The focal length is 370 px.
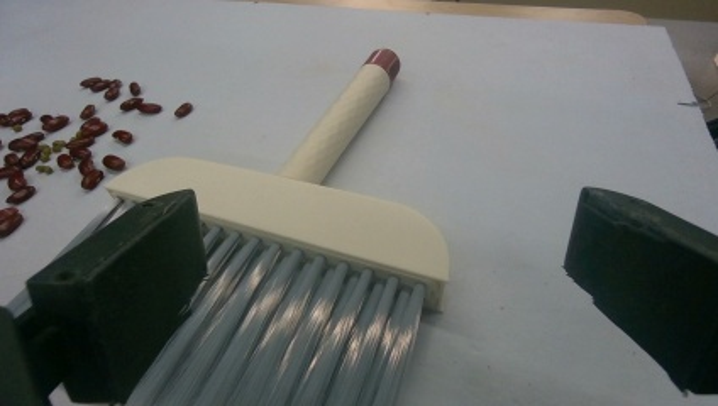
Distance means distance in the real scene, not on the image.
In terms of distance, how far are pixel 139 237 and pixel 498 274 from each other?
0.128 meters

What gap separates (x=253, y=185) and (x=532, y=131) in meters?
0.160

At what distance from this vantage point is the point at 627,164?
0.189 meters

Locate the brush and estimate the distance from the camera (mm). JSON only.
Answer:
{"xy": [288, 217], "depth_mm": 150}

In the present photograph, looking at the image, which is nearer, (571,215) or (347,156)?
(571,215)

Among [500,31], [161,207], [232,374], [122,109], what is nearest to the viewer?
[161,207]

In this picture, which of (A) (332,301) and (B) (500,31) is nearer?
(A) (332,301)

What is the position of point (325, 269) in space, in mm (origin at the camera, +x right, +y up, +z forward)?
(-12, -26, 141)

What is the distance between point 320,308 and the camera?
0.428 feet

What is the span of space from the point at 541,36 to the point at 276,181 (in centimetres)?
27.2

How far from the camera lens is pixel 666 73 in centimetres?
25.2

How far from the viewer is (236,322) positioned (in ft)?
0.435

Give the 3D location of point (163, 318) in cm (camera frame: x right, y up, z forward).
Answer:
(-3.8, -2.3, 7.2)

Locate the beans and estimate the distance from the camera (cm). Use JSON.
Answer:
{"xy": [58, 144], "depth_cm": 23.3}

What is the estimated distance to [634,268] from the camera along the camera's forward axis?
0.229 feet

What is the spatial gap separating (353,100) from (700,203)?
178 millimetres

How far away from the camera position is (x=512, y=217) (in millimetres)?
169

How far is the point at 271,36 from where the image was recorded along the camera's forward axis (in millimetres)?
346

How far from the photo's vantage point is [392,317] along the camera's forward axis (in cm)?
12.7
